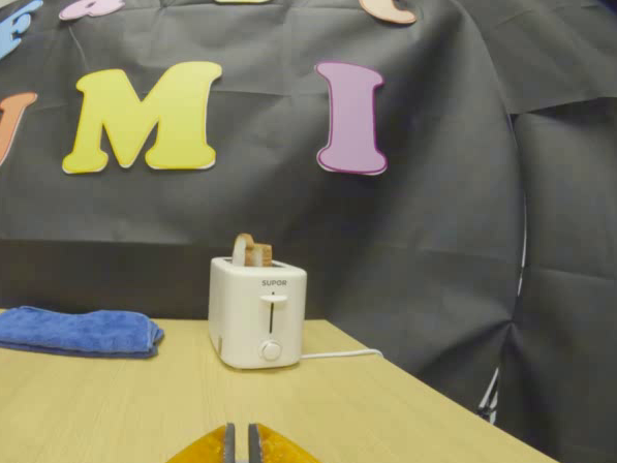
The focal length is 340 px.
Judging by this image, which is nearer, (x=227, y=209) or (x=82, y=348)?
(x=82, y=348)

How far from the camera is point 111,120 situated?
666mm

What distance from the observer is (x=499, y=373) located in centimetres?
67.9

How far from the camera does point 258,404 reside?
0.354m

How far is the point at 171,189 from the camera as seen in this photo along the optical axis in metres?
0.682

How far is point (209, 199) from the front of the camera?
27.24 inches

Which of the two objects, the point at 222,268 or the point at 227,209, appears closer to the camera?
the point at 222,268

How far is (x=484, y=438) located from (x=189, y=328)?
1.922 feet

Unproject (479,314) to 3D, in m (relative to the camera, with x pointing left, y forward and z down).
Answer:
(-0.395, 0.686, 0.184)

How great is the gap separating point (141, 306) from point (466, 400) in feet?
2.726

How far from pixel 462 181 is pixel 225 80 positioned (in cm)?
57.2

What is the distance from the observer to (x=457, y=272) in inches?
27.82

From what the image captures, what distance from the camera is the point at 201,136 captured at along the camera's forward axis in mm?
693

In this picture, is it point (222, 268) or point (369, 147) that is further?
point (369, 147)

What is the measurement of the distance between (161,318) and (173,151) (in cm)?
42.5

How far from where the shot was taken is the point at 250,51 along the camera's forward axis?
721mm

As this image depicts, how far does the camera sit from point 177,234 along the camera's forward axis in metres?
0.681

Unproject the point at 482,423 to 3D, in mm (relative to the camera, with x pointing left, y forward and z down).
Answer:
(-231, 316, 239)

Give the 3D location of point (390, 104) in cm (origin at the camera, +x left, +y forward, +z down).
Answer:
(-19.5, 71.9, -33.1)

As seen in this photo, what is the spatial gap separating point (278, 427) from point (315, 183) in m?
0.546

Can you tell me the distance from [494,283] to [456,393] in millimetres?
307
